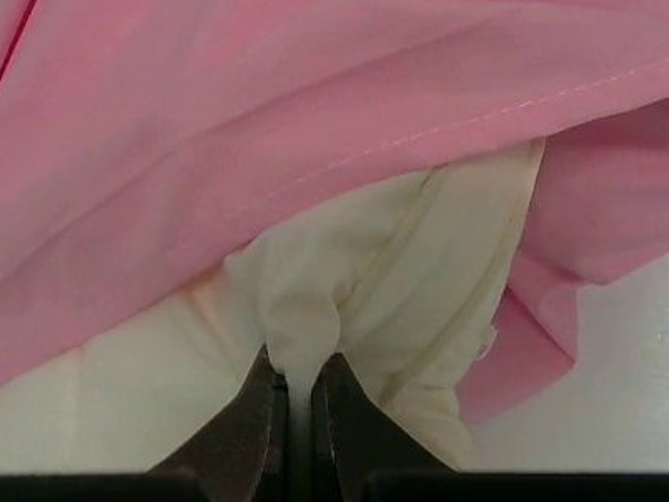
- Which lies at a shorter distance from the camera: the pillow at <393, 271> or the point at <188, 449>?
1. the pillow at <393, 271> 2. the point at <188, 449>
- 2
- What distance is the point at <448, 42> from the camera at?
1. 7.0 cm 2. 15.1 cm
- 2
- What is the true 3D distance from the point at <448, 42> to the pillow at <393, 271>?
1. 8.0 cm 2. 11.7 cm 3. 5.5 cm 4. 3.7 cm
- 3
